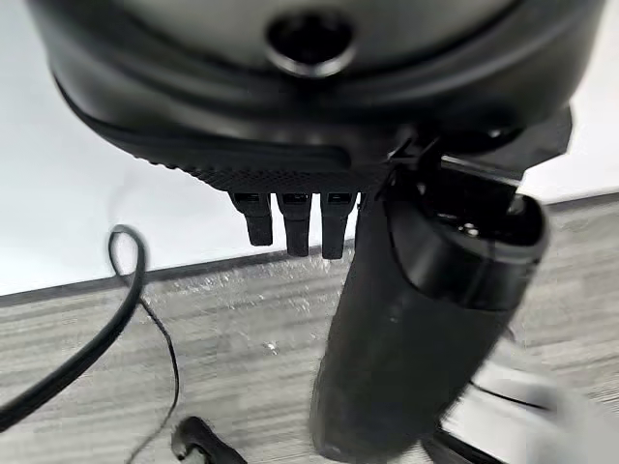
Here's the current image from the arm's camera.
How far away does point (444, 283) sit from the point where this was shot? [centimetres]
5.3 cm
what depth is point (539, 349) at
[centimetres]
56.1 cm
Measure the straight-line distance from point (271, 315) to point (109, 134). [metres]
0.541 m
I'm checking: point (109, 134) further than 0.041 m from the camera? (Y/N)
Y
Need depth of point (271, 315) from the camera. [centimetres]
57.3 cm
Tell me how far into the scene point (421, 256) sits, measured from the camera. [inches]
2.1 in
